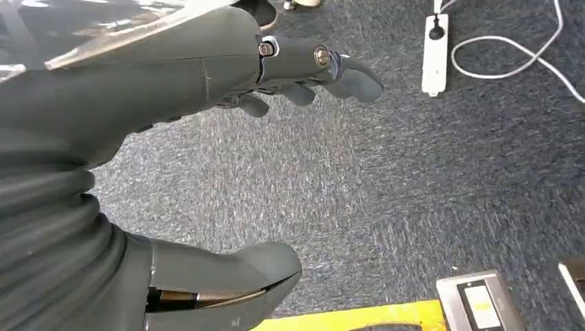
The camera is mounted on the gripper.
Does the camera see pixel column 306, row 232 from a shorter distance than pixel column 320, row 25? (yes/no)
yes
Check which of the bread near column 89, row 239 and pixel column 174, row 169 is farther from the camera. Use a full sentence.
I don't see the bread anywhere in the frame.
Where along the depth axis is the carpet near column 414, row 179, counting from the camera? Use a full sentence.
From where the picture was taken, the carpet near column 414, row 179 is about 67.8 cm away.
